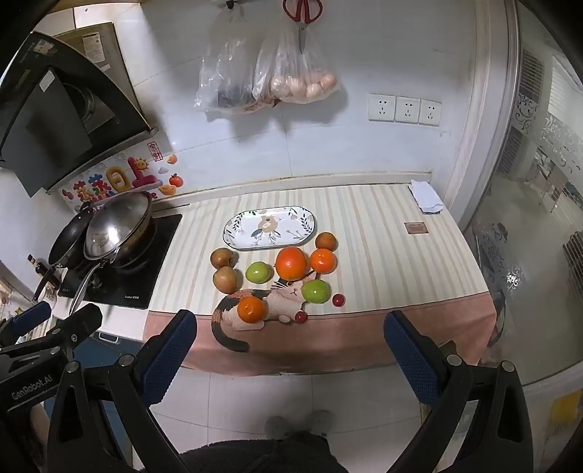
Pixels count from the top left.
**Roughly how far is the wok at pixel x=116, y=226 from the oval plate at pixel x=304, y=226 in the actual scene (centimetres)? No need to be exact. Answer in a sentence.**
Taking depth into account, the wok at pixel x=116, y=226 and the oval plate at pixel x=304, y=226 are 58 cm apart.

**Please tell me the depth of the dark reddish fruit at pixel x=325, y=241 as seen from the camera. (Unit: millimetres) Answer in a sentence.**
The depth of the dark reddish fruit at pixel x=325, y=241 is 572 mm.

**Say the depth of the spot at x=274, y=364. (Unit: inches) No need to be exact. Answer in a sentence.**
The spot at x=274, y=364 appears at a camera distance of 19 in.

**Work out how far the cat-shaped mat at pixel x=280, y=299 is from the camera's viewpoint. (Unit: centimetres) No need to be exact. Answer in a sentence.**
From the viewpoint of this photo, the cat-shaped mat at pixel x=280, y=299 is 53 cm away.

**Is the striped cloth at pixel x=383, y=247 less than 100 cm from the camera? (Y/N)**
Y

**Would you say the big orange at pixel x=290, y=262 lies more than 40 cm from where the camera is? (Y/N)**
Y

